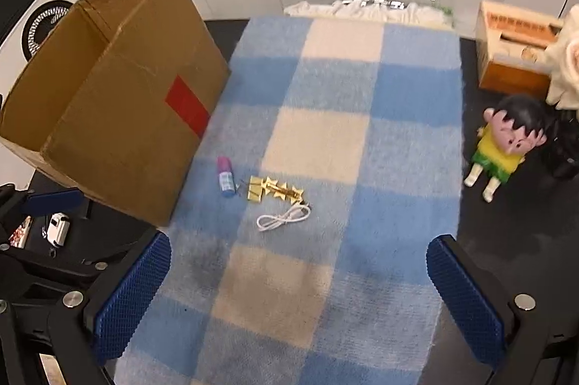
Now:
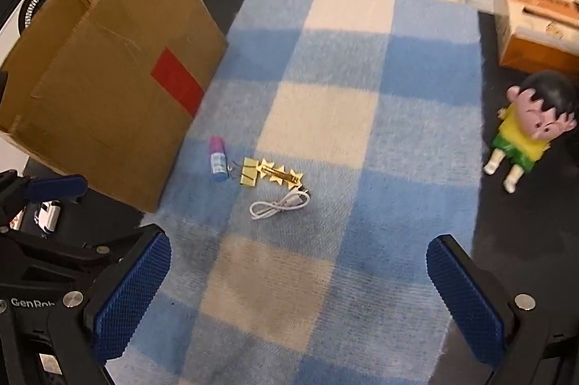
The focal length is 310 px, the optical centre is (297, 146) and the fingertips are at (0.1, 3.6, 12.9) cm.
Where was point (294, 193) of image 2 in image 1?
[296, 207]
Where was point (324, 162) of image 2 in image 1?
[322, 179]
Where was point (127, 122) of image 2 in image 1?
[144, 144]
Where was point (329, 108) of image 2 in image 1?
[325, 131]
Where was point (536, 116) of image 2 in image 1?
[508, 134]
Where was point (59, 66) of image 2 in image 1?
[85, 92]
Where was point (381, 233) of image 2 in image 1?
[374, 240]
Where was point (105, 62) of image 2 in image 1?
[125, 89]
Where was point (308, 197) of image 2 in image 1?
[309, 210]
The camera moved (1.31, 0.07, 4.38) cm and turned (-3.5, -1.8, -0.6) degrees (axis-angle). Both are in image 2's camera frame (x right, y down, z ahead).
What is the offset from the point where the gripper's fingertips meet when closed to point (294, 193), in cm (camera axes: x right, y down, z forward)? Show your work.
Match in image 1: (296, 207)
Lens distortion: small
Without the rotation = (296, 207) rotated by (3.5, 1.8, 0.6) degrees = (305, 188)
Shift in x = 305 − 294 = 11 px
Pixels from centre = 305 − 297 = 8 px
Depth = (focal length × move right − pixels from centre × move ahead) ÷ shift = (310 × 1.31 − 8 × 4.38) ÷ 11 = (406.1 − 35.04) ÷ 11 = 371.06 ÷ 11 = 33.7 cm
Right of the camera = (x − centre x) × depth ÷ focal length = (294 − 297) × 33.7 ÷ 310 = -0.3 cm
Down from the camera = (y − centre y) × depth ÷ focal length = (193 − 146) × 33.7 ÷ 310 = 5.1 cm
Offset = (right, down, depth) − fingertips = (-0.3, 5.1, 33.7) − (0.1, 3.6, 12.9) = (-0.4, 1.5, 20.8) cm
Between the fingers? no
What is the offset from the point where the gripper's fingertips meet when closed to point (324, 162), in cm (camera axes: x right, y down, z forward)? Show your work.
Match in image 1: (322, 179)
Lens distortion: small
Without the rotation = (322, 179) rotated by (3.5, 1.8, 0.6) degrees = (331, 160)
Shift in x = 331 − 324 = 7 px, too small to triangulate
Estimated depth ≈ 34.8 cm
Right of the camera = (x − centre x) × depth ÷ focal length = (324 − 297) × 34.8 ÷ 310 = 3.0 cm
Down from the camera = (y − centre y) × depth ÷ focal length = (162 − 146) × 34.8 ÷ 310 = 1.8 cm
Offset = (right, down, depth) − fingertips = (3.0, 1.8, 34.8) − (0.1, 3.6, 12.9) = (2.9, -1.8, 21.9) cm
Between the fingers? no
